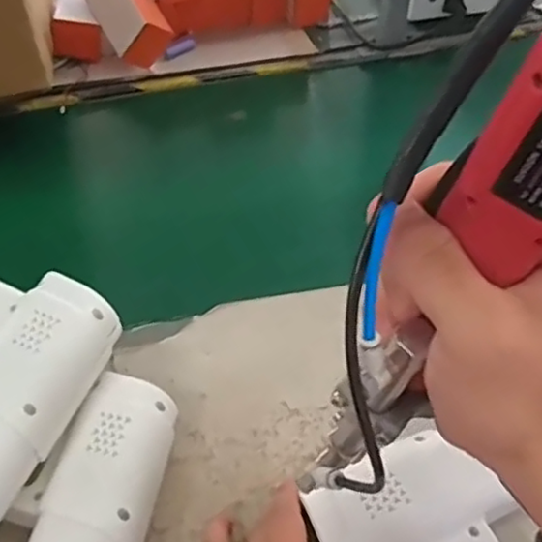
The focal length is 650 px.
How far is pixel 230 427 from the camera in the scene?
504 millimetres

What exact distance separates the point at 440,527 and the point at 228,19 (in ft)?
2.579

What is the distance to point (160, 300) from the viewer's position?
0.950 m

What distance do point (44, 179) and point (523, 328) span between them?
0.806 metres

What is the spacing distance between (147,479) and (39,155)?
60.6 centimetres

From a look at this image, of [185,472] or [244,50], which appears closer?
[185,472]

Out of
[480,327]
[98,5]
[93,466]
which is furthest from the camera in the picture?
[98,5]

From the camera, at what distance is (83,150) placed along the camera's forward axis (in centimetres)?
89.7

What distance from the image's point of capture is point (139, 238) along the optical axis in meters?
0.936

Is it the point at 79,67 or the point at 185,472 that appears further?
the point at 79,67

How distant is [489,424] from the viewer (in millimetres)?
235

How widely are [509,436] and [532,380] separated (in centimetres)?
2.7

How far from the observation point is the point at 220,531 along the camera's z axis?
419mm

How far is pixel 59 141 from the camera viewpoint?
88.8 centimetres

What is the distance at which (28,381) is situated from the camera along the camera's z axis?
395 millimetres

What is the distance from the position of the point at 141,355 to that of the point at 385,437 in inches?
11.89

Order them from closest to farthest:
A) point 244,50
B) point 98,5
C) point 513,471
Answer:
1. point 513,471
2. point 98,5
3. point 244,50

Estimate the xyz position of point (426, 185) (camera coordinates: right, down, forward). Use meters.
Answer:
(0.053, -0.030, 0.229)

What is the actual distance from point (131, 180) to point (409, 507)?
25.27 inches

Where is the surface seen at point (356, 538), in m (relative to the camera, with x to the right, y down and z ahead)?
(0.049, 0.157, 0.400)

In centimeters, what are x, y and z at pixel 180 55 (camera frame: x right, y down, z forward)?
(-12.9, -30.7, 89.5)

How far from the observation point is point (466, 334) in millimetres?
213

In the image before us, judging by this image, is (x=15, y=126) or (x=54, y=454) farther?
(x=15, y=126)
